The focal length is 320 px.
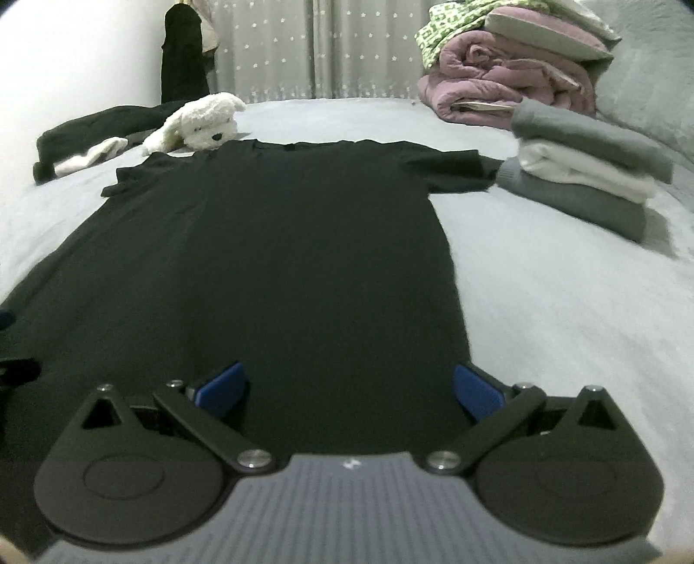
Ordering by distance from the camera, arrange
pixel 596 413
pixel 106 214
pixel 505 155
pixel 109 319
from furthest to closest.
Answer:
1. pixel 505 155
2. pixel 106 214
3. pixel 109 319
4. pixel 596 413

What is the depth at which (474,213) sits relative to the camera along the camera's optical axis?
29.3 cm

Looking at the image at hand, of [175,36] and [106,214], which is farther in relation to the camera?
[175,36]

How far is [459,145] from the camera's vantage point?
532 millimetres

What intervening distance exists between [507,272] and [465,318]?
0.066 m

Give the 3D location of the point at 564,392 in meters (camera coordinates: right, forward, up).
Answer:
(0.108, 0.130, -0.053)

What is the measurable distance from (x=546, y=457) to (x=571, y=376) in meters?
0.115

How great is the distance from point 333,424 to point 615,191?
1.210 feet

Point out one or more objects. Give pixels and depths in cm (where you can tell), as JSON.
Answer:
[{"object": "pale grey bedsheet", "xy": [564, 304], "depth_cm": 18.4}, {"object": "black T-shirt", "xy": [269, 260], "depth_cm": 22.3}, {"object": "white wall", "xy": [78, 65]}]

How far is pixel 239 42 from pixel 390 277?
2700mm

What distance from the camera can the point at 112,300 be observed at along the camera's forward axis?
0.192 metres

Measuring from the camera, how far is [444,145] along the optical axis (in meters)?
0.528

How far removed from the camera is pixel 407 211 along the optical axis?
278 mm

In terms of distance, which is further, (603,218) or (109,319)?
(603,218)

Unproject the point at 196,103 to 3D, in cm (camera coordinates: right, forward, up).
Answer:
(-31.7, 53.4, 37.9)

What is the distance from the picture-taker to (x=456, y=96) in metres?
0.743

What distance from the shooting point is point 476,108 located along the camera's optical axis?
749 millimetres

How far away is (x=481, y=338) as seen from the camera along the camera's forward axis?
0.165m
